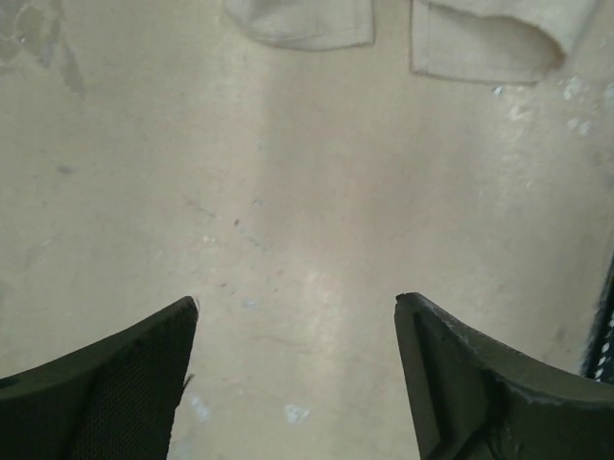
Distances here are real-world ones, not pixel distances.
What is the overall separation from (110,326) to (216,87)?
0.183 metres

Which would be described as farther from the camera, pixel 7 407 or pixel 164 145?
pixel 164 145

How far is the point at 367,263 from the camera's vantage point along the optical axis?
0.272 m

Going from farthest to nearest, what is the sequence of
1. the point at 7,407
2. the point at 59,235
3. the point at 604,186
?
the point at 59,235, the point at 604,186, the point at 7,407

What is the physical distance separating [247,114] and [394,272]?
0.141 meters

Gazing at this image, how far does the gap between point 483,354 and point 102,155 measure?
10.78 inches

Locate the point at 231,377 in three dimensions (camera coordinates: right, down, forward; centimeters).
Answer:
(-5.3, 10.4, 29.3)

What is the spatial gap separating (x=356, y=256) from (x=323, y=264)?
0.074 ft

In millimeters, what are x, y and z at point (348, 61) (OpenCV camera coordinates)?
(26, -106, 259)

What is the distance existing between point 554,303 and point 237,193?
22.1cm

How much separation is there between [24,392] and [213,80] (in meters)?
0.236

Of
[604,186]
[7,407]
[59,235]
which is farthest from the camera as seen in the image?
[59,235]

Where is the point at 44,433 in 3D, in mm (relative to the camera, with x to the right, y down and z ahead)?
(-40, 31, 64)

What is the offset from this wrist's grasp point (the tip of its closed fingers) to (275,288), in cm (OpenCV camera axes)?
(-1.9, 1.4, 13.3)

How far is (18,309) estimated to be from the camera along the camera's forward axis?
1.001 ft

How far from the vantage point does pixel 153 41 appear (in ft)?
0.888

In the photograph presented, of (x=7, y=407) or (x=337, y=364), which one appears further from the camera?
(x=337, y=364)

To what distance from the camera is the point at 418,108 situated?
0.257 m

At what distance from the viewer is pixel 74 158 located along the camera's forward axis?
286 mm

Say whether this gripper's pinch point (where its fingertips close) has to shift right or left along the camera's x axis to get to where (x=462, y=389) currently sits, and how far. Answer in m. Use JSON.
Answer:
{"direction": "right", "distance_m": 0.035}

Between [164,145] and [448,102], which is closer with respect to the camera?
[448,102]

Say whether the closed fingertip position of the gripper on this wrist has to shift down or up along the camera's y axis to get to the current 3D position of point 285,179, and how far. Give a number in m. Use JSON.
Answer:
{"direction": "up", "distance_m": 0.059}

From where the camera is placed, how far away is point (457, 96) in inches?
9.97

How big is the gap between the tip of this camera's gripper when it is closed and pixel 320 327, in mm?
139

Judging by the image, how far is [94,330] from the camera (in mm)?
300

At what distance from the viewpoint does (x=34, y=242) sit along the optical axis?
297 millimetres

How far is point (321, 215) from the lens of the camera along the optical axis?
27.2 cm
